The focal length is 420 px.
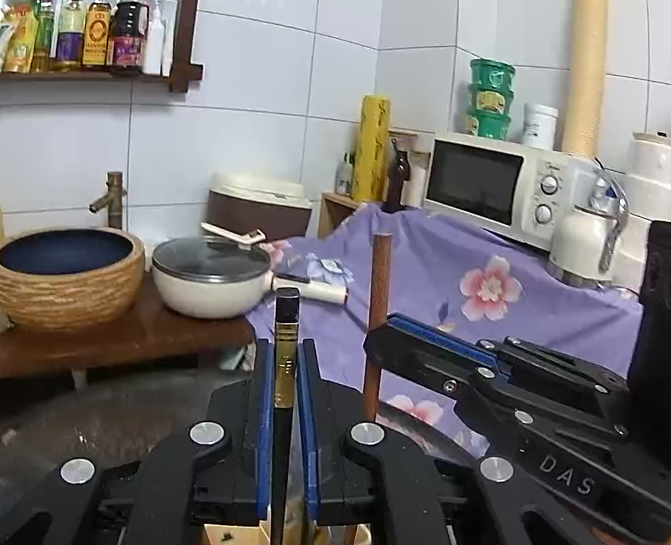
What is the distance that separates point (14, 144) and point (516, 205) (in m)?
1.324

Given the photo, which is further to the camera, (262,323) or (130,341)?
(262,323)

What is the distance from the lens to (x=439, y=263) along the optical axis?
1108 millimetres

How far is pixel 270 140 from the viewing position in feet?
4.297

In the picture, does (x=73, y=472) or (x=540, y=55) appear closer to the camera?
(x=73, y=472)

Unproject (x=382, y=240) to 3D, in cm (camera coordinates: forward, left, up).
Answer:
(17.0, -1.9, 1.3)

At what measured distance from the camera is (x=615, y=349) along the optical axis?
0.719m

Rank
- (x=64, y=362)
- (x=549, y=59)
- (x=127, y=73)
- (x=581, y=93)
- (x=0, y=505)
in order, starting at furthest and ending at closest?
(x=549, y=59) → (x=581, y=93) → (x=127, y=73) → (x=64, y=362) → (x=0, y=505)

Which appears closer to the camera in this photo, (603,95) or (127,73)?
(127,73)

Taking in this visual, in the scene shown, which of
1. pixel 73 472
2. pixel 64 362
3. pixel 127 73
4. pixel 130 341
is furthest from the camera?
pixel 127 73

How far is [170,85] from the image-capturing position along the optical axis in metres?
1.011

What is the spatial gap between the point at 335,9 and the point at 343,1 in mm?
51

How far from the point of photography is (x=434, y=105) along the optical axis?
128.3cm

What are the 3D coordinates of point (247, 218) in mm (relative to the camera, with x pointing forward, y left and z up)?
(1078, 229, 140)

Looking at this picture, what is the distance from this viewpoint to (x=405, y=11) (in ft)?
4.240

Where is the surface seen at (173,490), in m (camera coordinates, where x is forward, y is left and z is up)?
(0.061, 0.026, -0.038)

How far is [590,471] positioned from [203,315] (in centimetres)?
88.0

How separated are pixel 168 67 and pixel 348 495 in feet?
3.852

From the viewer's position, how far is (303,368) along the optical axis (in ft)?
0.350

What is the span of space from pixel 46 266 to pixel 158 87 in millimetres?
586

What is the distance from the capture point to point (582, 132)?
101.6 cm

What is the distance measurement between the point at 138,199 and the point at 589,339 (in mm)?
1210

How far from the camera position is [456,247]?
108.7 cm
